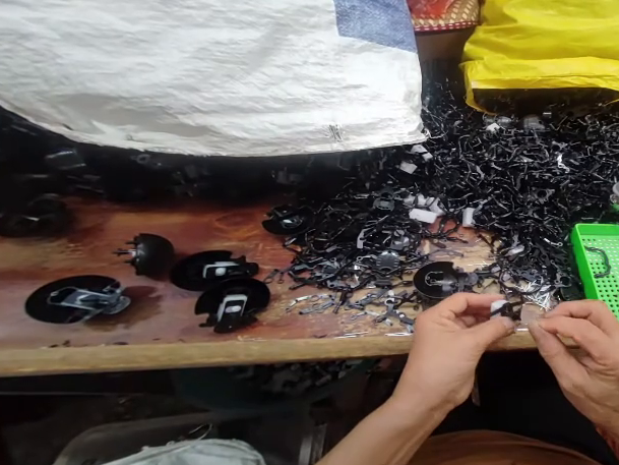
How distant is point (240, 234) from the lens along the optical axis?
45.2 centimetres

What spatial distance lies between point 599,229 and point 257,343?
14.33 inches

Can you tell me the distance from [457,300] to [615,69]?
0.424 metres

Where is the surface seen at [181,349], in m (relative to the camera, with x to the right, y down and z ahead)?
(-0.089, 0.127, 0.379)

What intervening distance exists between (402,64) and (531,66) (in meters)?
0.161

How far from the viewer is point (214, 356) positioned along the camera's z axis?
0.361 m

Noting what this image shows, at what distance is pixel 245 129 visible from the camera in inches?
13.96

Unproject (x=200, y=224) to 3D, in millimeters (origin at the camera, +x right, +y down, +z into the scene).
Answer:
(-103, -14, 473)

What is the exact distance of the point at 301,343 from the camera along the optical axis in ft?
1.120

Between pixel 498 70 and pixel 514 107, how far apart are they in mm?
67

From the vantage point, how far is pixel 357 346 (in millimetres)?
321

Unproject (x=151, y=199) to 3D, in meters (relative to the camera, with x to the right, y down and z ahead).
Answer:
(-0.156, -0.054, 0.515)

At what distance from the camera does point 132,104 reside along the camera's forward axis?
35.8 cm

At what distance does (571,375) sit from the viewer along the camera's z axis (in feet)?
0.570

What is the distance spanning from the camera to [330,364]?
0.777 metres

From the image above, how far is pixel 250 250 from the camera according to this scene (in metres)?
0.431
